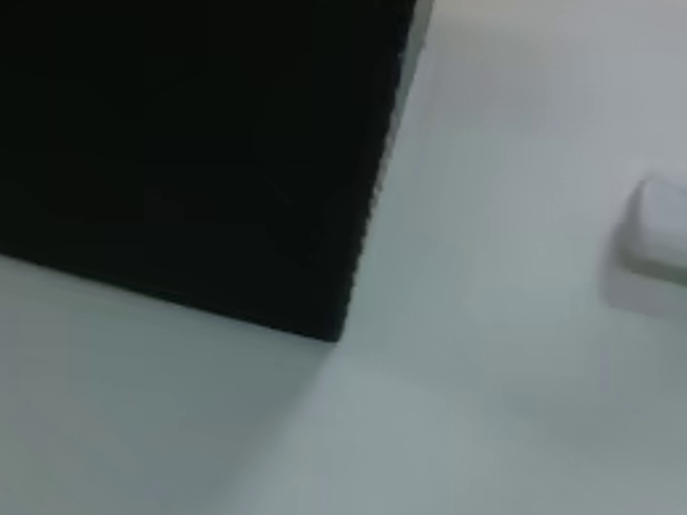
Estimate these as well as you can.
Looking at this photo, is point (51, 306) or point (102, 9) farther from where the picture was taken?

point (51, 306)

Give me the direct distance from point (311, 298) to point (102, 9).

7.1 centimetres

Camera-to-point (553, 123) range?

30.3 centimetres

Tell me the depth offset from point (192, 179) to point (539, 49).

7.2 centimetres

